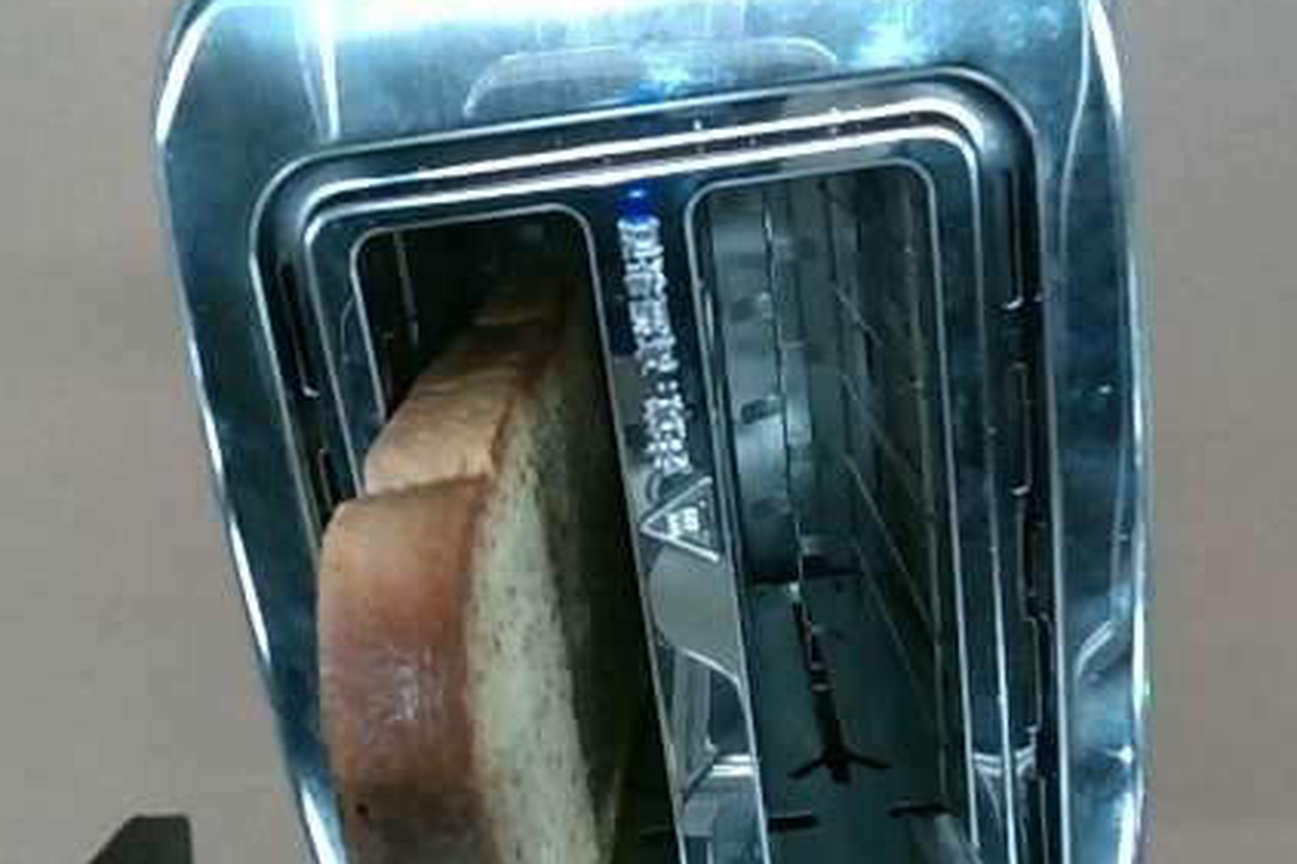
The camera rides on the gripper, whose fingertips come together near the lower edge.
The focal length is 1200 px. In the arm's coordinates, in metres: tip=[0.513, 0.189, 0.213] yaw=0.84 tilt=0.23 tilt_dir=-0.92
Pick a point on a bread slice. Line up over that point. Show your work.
Bread slice: pixel (480, 613)
Spot straight below the gripper: (565, 734)
Offset right in the picture ≈ -0.008 m
Offset up in the picture ≈ 0.032 m
Picture right, in the arm's axes = (cos(yaw), sin(yaw)) = (cos(0.84), sin(0.84)) = (0.667, 0.745)
Picture up, in the arm's axes = (-sin(yaw), cos(yaw)) = (-0.745, 0.667)
Move = offset right × picture right + offset up × picture up = -0.008 × (0.667, 0.745) + 0.032 × (-0.745, 0.667) = (-0.029, 0.015) m
Target = tip + move = (0.513, 0.189) + (-0.029, 0.015) = (0.484, 0.204) m
Length of the move = √((-0.029)² + 0.015²) = 0.033 m
Lined up before the move (within 0.02 m)? 0.033 ≥ 0.02, so no
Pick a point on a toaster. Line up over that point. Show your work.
Toaster: pixel (760, 53)
Spot straight below the gripper: (565, 734)
Offset right in the picture ≈ 0.030 m
Offset up in the picture ≈ 0.103 m
Picture right, in the arm's axes = (cos(yaw), sin(yaw)) = (cos(0.84), sin(0.84)) = (0.667, 0.745)
Picture up, in the arm's axes = (-sin(yaw), cos(yaw)) = (-0.745, 0.667)
Move = offset right × picture right + offset up × picture up = 0.030 × (0.667, 0.745) + 0.103 × (-0.745, 0.667) = (-0.057, 0.091) m
Target = tip + move = (0.513, 0.189) + (-0.057, 0.091) = (0.456, 0.280) m
Length of the move = √((-0.057)² + 0.091²) = 0.107 m
Lined up before the move (within 0.02 m)? 0.107 ≥ 0.02, so no
